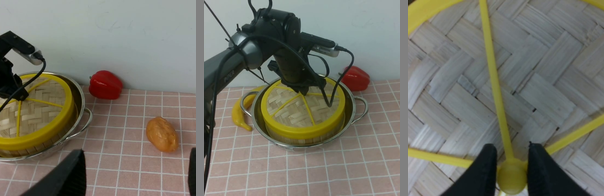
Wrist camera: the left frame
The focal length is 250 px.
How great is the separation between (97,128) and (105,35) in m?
0.24

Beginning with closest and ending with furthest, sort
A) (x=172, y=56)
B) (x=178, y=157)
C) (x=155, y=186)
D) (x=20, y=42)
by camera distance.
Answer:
(x=20, y=42) < (x=155, y=186) < (x=178, y=157) < (x=172, y=56)

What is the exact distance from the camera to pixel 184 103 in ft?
2.17

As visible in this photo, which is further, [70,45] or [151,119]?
[70,45]

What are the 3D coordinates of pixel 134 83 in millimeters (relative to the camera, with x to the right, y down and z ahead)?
(106, -45, 723)

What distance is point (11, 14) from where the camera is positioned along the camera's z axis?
64.8 centimetres

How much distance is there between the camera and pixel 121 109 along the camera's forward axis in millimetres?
680

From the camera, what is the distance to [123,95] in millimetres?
716

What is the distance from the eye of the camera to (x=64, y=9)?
0.60m

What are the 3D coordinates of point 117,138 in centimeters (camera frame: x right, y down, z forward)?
(4.9, 10.1, 61.8)

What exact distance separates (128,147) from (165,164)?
0.313 feet

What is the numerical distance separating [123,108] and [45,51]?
0.27 metres

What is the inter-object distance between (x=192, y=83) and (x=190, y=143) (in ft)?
0.61

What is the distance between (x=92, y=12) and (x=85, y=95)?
0.25 metres

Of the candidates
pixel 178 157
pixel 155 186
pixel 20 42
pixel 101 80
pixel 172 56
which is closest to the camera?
pixel 20 42

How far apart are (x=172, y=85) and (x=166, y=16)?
217mm

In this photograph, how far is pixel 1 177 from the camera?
23.33 inches

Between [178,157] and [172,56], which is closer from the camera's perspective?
[178,157]

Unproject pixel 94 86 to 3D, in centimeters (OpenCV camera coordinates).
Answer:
(-1.1, -3.2, 68.3)

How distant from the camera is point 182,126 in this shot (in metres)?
0.61

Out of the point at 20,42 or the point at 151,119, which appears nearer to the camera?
the point at 20,42

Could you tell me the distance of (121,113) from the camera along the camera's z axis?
0.67 m

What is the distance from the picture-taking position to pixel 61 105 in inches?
23.25
